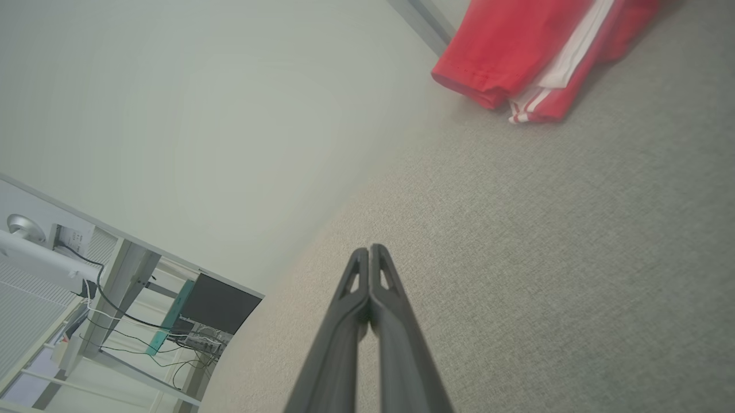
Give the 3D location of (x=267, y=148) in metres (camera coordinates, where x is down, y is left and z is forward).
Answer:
(-0.220, 0.268, 0.766)

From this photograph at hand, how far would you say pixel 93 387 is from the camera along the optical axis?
1908mm

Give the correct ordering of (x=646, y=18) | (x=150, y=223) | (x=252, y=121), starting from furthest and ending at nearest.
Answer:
(x=150, y=223) → (x=252, y=121) → (x=646, y=18)

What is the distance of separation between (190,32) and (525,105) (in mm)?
730

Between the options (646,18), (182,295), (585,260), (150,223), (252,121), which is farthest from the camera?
(182,295)

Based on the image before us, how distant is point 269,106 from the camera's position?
2.323 ft

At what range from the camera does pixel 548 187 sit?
190mm

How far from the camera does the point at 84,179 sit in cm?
76.3

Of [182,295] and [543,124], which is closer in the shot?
[543,124]

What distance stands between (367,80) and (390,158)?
366mm

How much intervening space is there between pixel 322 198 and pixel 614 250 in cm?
76.9

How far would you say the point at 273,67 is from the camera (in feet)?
2.17

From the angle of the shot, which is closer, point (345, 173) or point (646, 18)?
point (646, 18)

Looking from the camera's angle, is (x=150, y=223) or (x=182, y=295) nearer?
(x=150, y=223)

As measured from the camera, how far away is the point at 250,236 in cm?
91.5

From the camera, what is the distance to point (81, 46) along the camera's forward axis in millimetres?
597

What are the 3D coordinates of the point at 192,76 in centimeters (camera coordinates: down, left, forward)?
(-36.3, 41.2, 65.9)

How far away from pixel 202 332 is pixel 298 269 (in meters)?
1.43

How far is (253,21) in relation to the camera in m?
0.61

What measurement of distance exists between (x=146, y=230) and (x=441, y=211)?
0.97m

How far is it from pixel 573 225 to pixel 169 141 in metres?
0.88

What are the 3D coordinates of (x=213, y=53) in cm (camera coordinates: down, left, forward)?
(-40.4, 35.0, 63.8)

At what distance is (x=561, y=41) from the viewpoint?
0.667 feet
